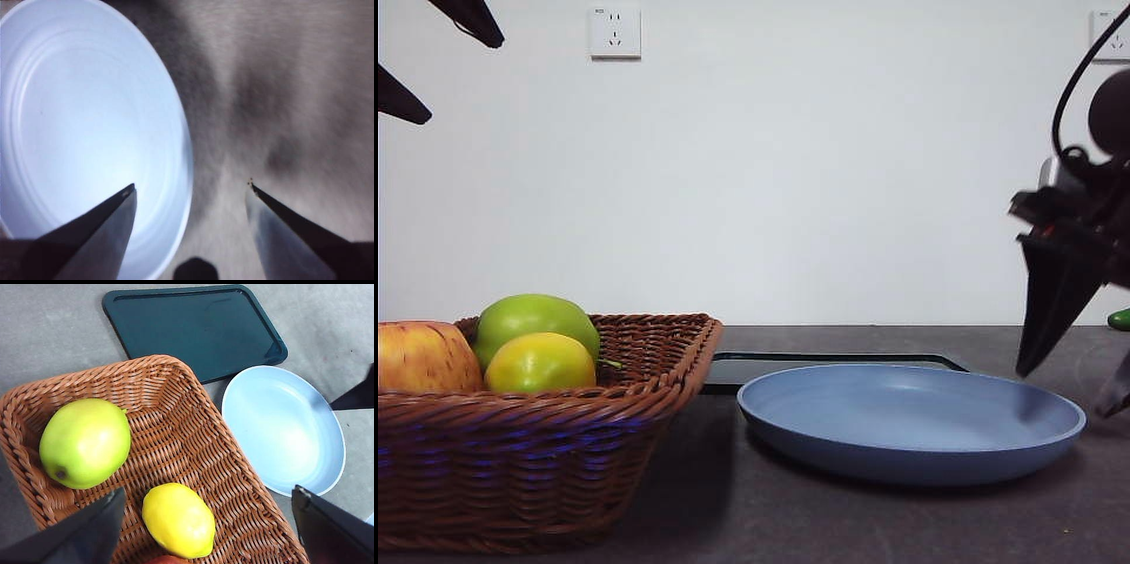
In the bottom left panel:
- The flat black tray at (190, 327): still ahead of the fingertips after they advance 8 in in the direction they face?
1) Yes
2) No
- 1)
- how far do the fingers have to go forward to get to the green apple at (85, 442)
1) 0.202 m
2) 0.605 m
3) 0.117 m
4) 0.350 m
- 3)
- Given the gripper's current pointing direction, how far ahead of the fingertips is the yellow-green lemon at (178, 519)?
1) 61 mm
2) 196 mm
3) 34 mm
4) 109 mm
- 4)
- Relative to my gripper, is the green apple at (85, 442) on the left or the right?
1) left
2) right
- 1)
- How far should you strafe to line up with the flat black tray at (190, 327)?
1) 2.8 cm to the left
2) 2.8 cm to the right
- 1)
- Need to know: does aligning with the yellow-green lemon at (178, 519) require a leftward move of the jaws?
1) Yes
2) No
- 1)
